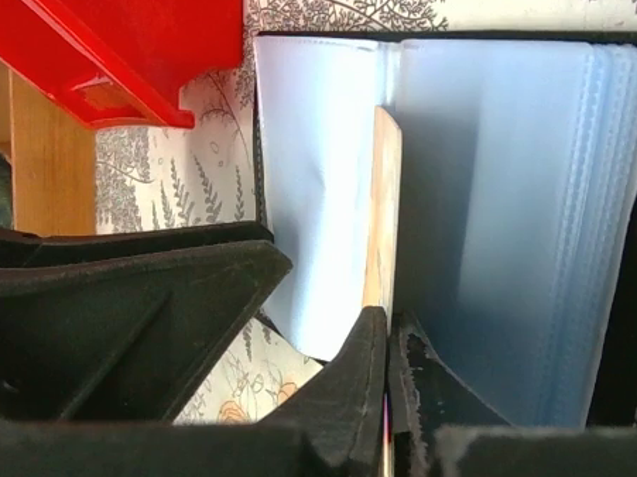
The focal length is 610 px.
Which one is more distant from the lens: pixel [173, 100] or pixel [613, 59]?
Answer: Pixel [173, 100] is the farther one.
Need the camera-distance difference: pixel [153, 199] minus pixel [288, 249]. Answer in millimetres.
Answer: 139 mm farther.
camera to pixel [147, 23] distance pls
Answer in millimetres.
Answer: The depth is 214 mm.
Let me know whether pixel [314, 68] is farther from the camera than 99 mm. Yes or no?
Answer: Yes
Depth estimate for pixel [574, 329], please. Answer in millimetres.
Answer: That's 115 mm.
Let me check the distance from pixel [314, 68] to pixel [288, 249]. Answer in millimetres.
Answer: Around 57 mm.
